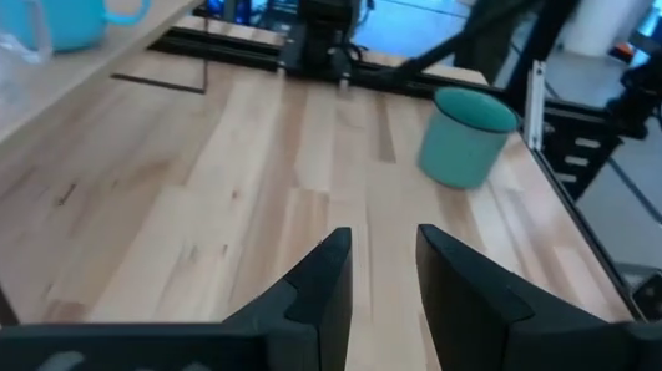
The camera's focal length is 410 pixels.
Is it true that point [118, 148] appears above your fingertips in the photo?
Yes.

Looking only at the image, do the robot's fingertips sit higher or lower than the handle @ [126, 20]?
In the image, the robot's fingertips appear lower than the handle @ [126, 20].

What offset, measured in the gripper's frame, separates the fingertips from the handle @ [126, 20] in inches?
To get to the handle @ [126, 20]: 7.4 inches to the left, 2.4 inches up and 9.7 inches forward.

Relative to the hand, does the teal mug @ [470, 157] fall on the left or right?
Easy: right.

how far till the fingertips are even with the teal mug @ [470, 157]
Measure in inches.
14.6 inches.

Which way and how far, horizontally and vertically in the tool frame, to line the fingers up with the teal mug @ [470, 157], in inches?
In the end effector's frame, pointing the fingers straight at the teal mug @ [470, 157] calls for a shift of 5.5 inches to the right and 3.7 inches down.

